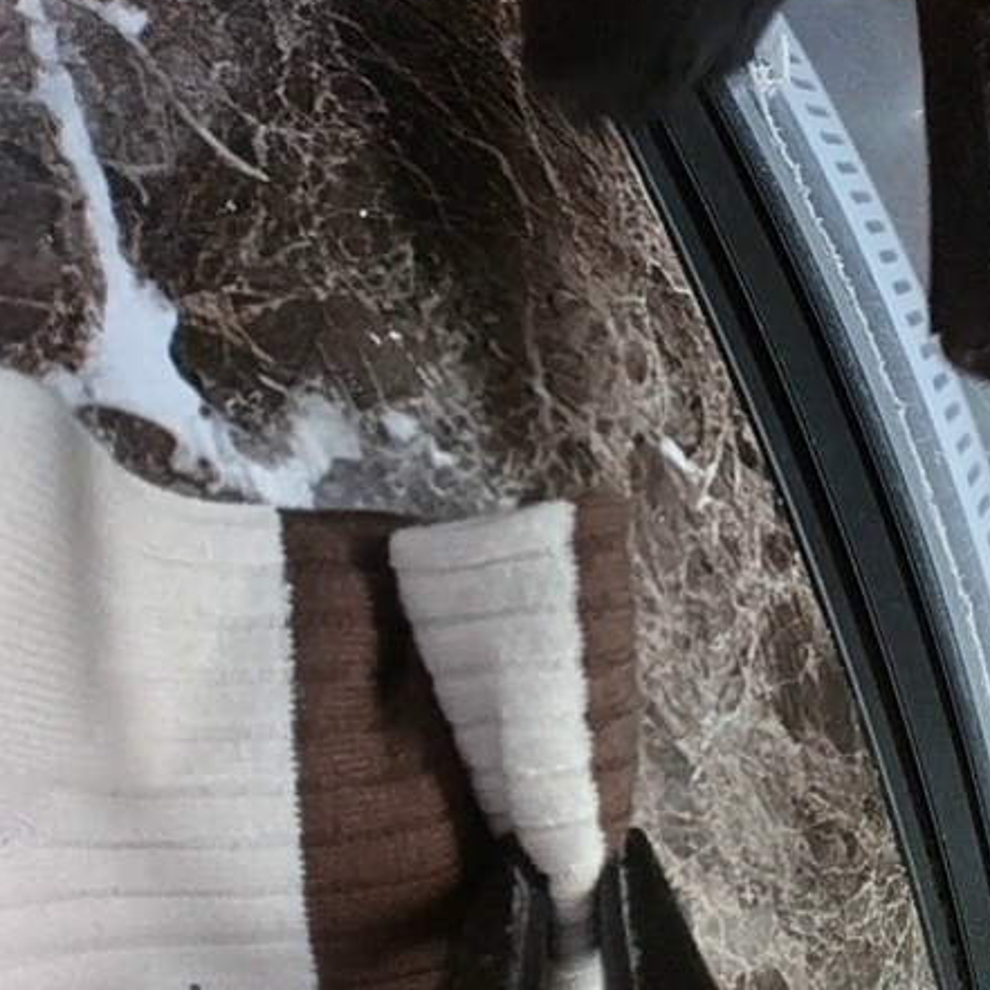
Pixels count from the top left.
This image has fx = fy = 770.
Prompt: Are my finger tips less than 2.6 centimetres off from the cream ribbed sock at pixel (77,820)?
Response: nope

